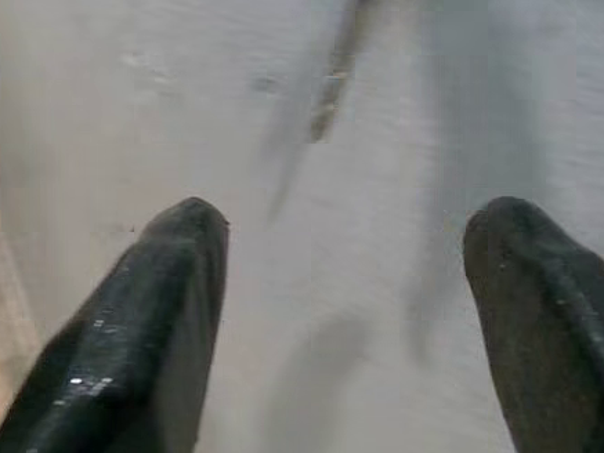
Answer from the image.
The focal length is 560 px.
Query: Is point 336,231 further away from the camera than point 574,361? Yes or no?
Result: yes
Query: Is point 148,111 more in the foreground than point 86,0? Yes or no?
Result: yes
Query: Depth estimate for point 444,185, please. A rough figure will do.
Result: 145 millimetres
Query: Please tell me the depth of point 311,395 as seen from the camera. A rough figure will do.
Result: 228 millimetres
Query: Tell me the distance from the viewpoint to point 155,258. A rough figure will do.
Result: 75 millimetres
